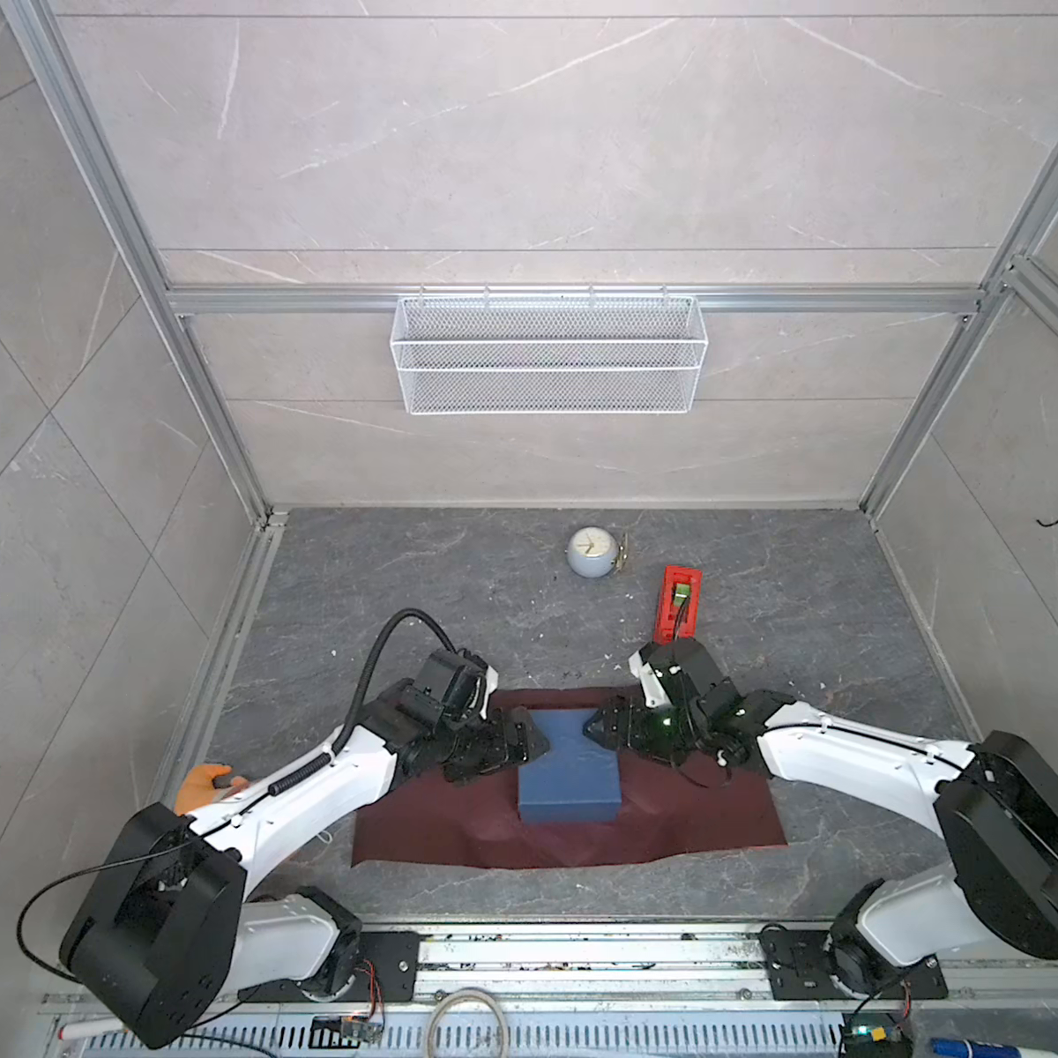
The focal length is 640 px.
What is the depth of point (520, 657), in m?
1.025
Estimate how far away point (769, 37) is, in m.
0.714
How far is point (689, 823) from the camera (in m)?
0.850
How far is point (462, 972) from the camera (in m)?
0.763
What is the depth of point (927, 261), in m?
0.911
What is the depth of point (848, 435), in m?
1.147
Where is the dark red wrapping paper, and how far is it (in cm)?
(607, 701), 79.9 cm
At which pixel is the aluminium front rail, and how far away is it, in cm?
(554, 991), 74.2 cm
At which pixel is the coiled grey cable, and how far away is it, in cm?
(442, 997), 72.6 cm
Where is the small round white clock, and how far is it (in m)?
(592, 551), 1.110 m
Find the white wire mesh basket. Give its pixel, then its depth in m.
(440, 365), 0.952 m
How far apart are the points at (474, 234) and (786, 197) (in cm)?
41.3
